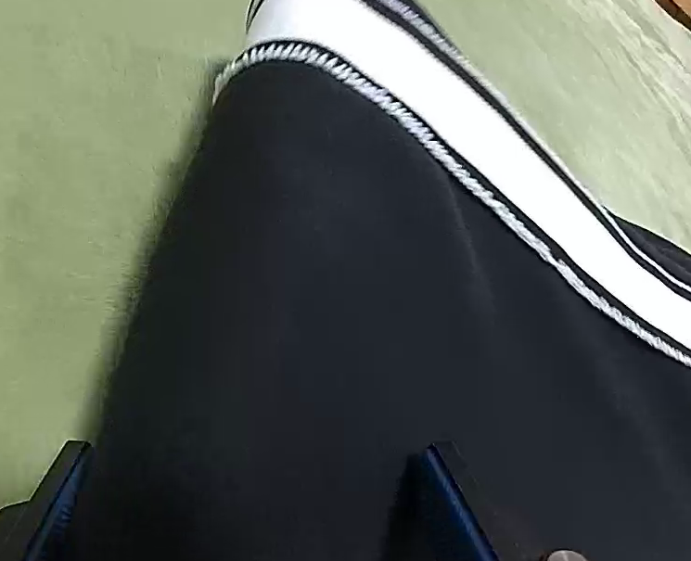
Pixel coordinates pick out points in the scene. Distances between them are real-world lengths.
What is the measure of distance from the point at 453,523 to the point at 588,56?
48.7 cm

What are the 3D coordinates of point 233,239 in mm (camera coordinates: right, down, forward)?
(-26, -10, 131)

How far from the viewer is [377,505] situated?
0.11 m

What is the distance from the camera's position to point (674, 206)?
39.1 centimetres

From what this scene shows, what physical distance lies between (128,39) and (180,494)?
0.15 meters

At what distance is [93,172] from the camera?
0.14 metres

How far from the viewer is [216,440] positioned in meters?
0.10

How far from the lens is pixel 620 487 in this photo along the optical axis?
167 mm

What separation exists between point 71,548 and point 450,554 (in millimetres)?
68

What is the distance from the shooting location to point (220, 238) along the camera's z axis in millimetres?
130

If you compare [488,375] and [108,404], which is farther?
[488,375]

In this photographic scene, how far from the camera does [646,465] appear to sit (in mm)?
179

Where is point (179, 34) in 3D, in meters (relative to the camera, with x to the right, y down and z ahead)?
(-0.058, -0.092, 0.191)

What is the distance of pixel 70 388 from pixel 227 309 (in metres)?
0.04

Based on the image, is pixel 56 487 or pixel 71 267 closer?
pixel 56 487

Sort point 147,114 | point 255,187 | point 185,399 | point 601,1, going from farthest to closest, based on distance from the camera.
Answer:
1. point 601,1
2. point 147,114
3. point 255,187
4. point 185,399

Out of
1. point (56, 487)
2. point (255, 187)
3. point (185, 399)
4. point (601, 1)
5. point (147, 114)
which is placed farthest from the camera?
point (601, 1)

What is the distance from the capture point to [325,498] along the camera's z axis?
10.9 cm

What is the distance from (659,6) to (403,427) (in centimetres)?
127.8

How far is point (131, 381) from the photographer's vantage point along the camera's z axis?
0.362 ft

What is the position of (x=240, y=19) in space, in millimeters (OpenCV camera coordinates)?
(-40, -107, 214)

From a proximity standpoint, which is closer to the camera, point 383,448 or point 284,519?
point 284,519

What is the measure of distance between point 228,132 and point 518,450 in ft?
0.39
